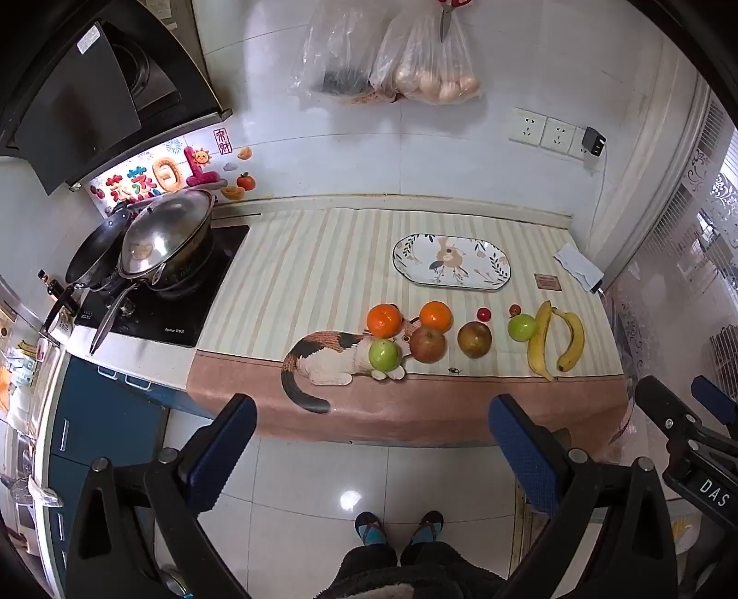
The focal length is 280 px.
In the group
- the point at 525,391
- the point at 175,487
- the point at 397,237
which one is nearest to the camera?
the point at 175,487

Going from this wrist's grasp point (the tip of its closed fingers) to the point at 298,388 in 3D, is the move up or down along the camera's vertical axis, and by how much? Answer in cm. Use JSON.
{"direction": "down", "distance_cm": 10.4}

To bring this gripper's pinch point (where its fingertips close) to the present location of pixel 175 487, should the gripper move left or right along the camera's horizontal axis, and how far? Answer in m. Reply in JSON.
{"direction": "left", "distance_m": 0.055}

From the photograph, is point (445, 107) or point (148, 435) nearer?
point (445, 107)

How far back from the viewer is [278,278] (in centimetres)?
64.2

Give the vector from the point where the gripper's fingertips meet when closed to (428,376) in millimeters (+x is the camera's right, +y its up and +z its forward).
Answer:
(104, -81, 367)

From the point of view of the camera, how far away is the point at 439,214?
74.8cm

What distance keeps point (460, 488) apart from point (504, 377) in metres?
0.839

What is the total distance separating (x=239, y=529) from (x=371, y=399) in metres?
1.120

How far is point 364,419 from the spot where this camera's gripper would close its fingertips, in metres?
0.372

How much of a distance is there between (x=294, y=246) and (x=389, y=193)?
0.978 ft

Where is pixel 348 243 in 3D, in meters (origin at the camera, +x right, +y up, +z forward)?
(-0.059, 0.176, 0.696)

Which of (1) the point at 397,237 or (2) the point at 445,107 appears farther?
(1) the point at 397,237

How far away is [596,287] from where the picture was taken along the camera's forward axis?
583mm

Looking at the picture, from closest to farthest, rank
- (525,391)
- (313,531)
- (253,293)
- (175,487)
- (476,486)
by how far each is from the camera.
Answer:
(175,487), (525,391), (253,293), (313,531), (476,486)

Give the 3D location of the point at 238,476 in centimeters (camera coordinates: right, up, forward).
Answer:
(-62.0, -76.0, 105.2)

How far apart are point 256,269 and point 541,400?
27.74 inches

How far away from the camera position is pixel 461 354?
518 mm

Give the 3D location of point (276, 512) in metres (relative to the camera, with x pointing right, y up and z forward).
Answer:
(-0.418, -0.880, 0.968)

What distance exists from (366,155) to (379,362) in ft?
1.665

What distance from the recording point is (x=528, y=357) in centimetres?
49.7

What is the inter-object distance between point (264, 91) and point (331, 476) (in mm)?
1361

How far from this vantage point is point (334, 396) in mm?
486

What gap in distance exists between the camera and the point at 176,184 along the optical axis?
693mm

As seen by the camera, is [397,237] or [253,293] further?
[397,237]

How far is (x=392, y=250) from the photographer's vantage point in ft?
2.084

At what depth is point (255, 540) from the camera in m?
0.884
